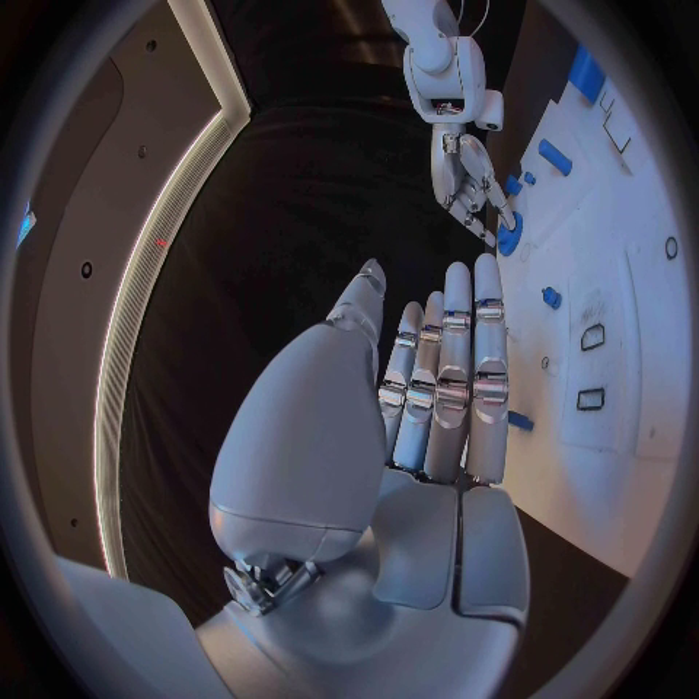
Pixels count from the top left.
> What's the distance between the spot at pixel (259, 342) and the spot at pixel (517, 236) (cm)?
The distance from the spot at pixel (259, 342) to the spot at pixel (517, 236) is 79.9 cm.
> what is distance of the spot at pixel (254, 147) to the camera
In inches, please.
Seen from the camera, the spot at pixel (254, 147) lies at a depth of 38.6 in.
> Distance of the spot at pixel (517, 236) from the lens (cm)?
The estimated depth of the spot at pixel (517, 236) from the camera is 21.5 cm.
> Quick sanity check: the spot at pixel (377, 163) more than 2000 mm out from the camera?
Nope
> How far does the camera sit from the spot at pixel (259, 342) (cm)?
The depth of the spot at pixel (259, 342) is 71.9 cm.
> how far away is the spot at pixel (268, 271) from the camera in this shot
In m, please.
In camera coordinates, the spot at pixel (268, 271) has a depth of 0.753 m.
